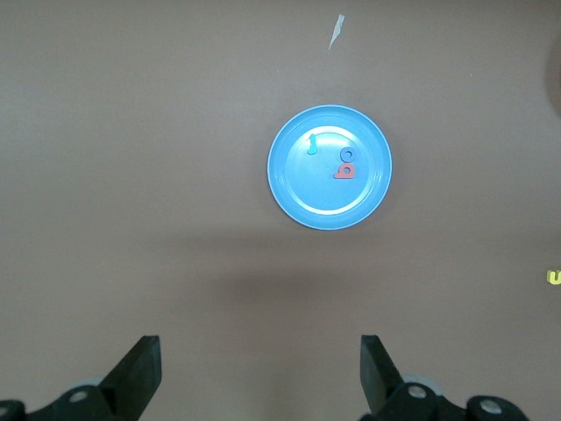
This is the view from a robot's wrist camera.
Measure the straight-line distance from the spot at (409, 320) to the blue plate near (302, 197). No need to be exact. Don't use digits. twenty-nine centimetres
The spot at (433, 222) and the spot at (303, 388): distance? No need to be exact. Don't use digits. thirty-eight centimetres
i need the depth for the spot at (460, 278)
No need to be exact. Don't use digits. fifty-nine centimetres
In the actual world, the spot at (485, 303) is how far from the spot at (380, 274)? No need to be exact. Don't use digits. twenty centimetres
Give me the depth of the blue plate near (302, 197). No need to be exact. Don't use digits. fifty-six centimetres
